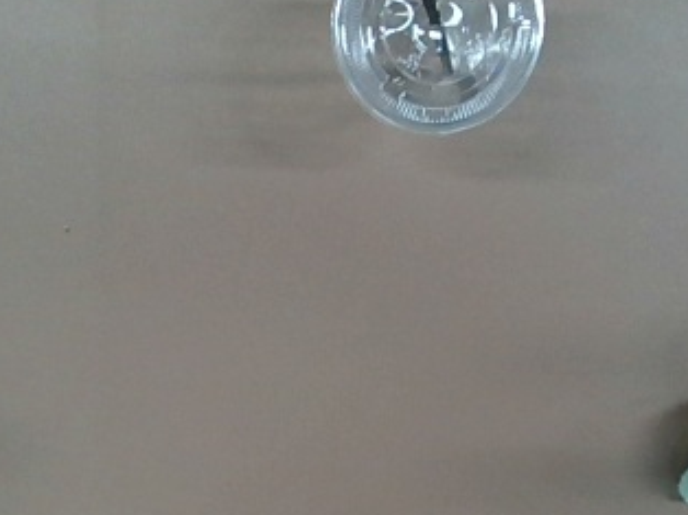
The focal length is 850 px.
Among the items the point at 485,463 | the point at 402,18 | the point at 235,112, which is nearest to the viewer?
the point at 402,18

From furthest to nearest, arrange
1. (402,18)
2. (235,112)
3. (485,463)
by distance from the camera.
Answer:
1. (485,463)
2. (235,112)
3. (402,18)

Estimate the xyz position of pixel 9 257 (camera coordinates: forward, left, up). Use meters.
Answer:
(0.565, 0.224, 0.000)

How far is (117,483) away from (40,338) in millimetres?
117

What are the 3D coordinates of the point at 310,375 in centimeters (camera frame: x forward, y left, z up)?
(58.2, 2.4, -8.2)

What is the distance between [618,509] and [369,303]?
23.8cm

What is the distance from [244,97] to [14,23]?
151mm

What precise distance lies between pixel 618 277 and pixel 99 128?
0.356 metres

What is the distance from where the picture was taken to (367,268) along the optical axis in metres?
0.572

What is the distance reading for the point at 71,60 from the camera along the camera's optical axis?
0.547 metres

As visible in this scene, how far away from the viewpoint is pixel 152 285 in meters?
0.570

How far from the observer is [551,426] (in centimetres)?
59.2

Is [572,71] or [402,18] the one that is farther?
[572,71]

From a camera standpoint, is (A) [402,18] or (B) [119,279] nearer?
(A) [402,18]

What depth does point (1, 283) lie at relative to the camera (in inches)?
22.32

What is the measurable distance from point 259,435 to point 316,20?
0.278 metres

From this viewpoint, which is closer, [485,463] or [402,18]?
[402,18]

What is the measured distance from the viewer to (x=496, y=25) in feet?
1.350

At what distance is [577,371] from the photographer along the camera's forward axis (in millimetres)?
587

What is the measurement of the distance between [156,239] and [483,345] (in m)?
0.232

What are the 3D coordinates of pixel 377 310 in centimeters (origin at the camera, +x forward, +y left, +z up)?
(57.7, -2.3, -3.7)

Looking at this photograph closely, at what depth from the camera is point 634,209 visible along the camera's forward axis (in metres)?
0.571

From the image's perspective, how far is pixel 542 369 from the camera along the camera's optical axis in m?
0.586
